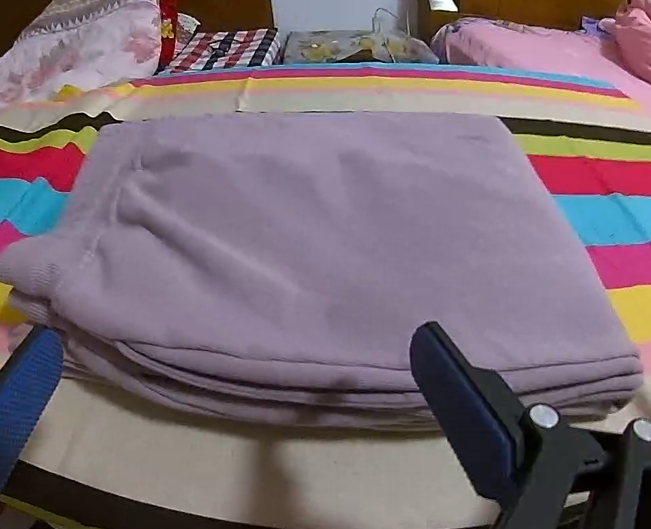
From where the picture was taken, pixel (484, 105) is about 45.2 cm away.
When pixel (562, 293) and pixel (182, 370) are compared by distance to the camera, the closer is pixel (182, 370).
Going straight from pixel (562, 293) to pixel (238, 307) covers 15.4 cm.
Of the two, pixel (7, 204) and pixel (238, 307), the one nearest the camera is pixel (238, 307).
